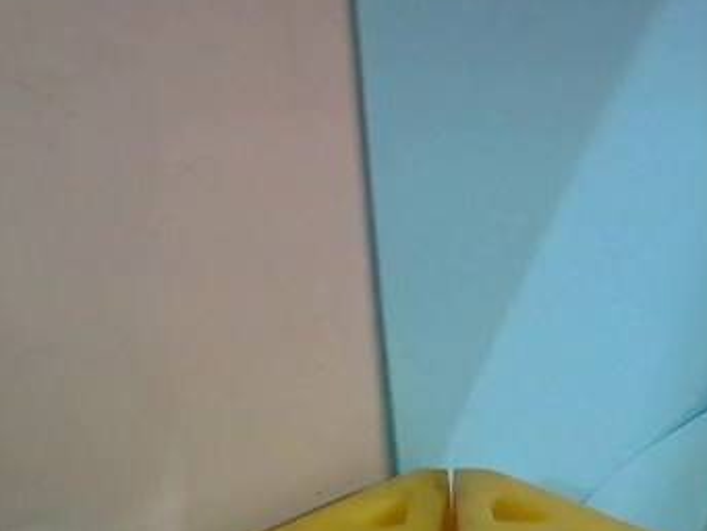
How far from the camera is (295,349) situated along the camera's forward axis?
85 millimetres

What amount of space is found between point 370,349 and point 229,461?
0.79 inches

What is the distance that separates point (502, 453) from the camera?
0.113m

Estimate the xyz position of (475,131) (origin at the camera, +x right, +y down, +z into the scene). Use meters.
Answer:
(0.015, -0.017, 0.100)

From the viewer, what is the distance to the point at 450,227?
0.099 metres

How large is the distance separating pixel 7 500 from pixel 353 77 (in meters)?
0.050

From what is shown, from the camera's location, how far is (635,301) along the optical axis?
13.4 cm

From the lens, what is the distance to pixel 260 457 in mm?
84

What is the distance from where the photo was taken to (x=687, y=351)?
0.151 m

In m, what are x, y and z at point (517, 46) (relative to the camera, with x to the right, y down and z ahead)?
(0.021, -0.029, 0.104)

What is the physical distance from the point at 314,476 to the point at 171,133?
40mm

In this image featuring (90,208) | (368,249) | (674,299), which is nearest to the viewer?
(90,208)

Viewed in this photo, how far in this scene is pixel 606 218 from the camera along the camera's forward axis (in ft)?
0.408

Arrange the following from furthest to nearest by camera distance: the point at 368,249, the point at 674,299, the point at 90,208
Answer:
the point at 674,299 > the point at 368,249 > the point at 90,208

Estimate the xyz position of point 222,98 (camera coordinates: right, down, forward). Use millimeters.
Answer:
(-12, -15, 75)

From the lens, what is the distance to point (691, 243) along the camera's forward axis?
0.147 m

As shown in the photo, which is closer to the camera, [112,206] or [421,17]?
[112,206]

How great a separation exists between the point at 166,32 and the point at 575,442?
89 millimetres

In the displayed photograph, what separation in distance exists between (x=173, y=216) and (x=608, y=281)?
0.078 metres

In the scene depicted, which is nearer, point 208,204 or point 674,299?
point 208,204

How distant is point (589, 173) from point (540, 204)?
1.4 centimetres

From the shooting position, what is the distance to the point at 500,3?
0.328ft
